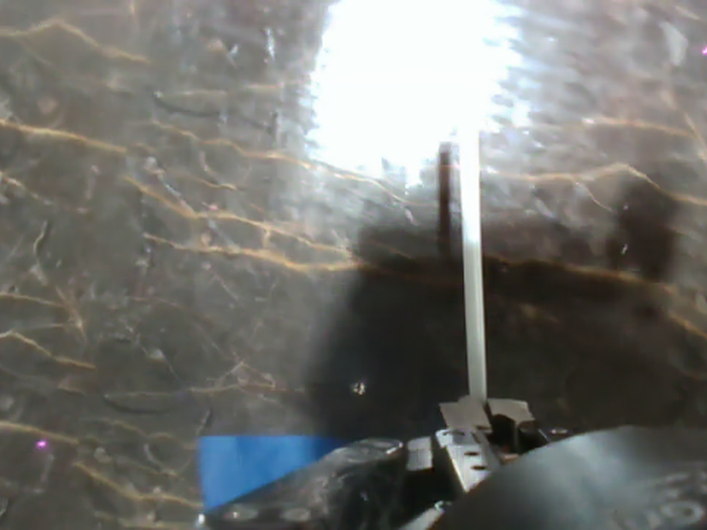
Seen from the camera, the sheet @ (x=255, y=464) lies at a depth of 331 millimeters.
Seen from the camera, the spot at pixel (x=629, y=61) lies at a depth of 284 millimeters.
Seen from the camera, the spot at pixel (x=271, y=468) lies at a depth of 331 millimeters.
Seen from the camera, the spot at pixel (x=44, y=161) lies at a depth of 312 millimeters.
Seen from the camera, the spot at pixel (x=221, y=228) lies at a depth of 311 millimeters.
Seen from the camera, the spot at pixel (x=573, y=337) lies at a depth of 308 millimeters.
